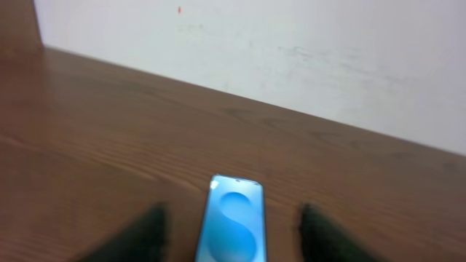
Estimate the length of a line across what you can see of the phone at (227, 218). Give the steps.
True size ≈ 7.5 cm
Opposite edges: (204, 218), (264, 218)
Size in pixels = 264 - 204 = 60 px
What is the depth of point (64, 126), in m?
0.360
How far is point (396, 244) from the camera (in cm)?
31.7
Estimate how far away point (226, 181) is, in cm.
33.1
